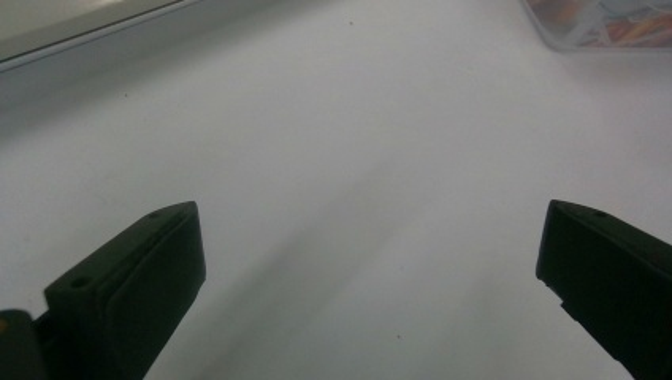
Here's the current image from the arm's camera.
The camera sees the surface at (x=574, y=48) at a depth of 245 mm.
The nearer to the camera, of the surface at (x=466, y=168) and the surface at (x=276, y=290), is the surface at (x=276, y=290).
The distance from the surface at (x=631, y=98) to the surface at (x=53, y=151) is 343 mm.
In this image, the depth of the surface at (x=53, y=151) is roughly 145 mm.
